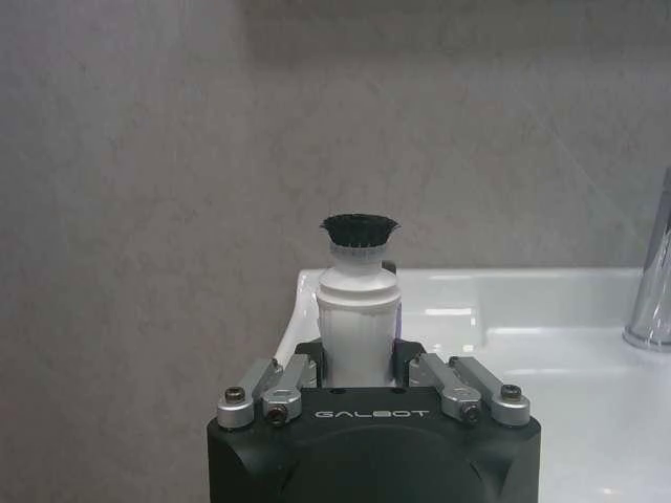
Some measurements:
Prompt: What's the camera depth reading for pixel (27, 451), in inches?
Response: It's about 23.1 inches away.

Prompt: Kindly provide the distance between pixel (330, 110) and pixel (37, 221). Report lengths in inches.
Response: They're about 15.5 inches apart.

Prompt: Pixel (98, 410) or pixel (373, 301): which one is nearer the camera?
Response: Closer: pixel (373, 301)

